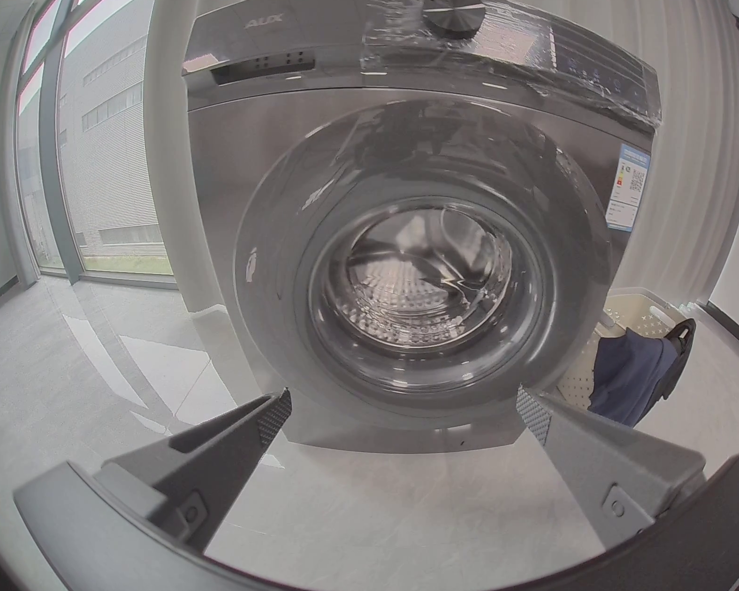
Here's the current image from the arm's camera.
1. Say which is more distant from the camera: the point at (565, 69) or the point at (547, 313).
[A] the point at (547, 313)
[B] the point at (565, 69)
[A]
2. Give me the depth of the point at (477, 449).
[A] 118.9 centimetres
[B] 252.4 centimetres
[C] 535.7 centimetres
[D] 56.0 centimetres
[D]
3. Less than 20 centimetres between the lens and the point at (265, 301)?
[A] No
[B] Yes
[A]
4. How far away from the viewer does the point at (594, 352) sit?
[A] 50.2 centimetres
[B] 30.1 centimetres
[A]
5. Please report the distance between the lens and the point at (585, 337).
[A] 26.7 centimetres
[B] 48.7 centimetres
[A]
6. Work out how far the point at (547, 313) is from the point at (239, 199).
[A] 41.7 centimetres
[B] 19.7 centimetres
[A]
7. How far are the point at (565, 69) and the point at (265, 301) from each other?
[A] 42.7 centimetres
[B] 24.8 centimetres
[A]
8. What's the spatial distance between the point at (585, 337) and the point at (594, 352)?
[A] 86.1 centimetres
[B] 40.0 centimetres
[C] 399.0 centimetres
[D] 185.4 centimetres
[B]
